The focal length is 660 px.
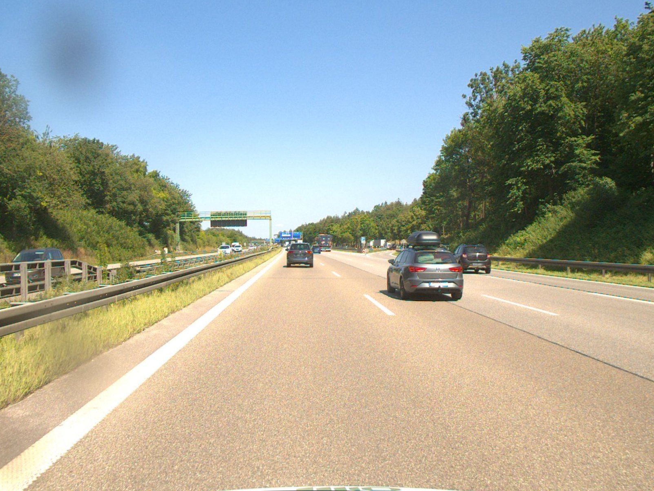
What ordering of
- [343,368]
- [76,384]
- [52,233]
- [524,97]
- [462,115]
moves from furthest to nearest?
[52,233] > [462,115] > [524,97] > [343,368] > [76,384]

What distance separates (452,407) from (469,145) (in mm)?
73562

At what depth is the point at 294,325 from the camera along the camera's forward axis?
1226 centimetres

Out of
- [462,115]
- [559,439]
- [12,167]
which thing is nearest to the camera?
[559,439]

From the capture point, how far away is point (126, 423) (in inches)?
218

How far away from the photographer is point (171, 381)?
283 inches

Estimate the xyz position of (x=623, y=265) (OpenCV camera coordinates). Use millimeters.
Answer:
(12884, 834, 28970)

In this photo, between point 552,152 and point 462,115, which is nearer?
point 552,152

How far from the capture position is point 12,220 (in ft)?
209

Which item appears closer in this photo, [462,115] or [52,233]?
[462,115]

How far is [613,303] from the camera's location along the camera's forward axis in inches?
673

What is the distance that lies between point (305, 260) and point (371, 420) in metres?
37.0

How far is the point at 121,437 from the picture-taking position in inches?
200

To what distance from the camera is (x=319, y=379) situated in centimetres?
742

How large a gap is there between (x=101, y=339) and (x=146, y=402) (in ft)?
11.1

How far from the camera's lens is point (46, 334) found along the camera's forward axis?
8744 millimetres

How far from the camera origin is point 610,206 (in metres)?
43.3

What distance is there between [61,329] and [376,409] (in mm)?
5470

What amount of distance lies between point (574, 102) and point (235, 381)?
58.4 m

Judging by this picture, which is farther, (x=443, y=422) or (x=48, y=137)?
(x=48, y=137)

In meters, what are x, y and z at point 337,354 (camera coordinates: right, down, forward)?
(0.14, 1.43, 9.11)

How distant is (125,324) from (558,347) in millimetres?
6705

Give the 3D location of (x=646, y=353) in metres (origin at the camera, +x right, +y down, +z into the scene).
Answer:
(4.50, 1.45, 9.42)
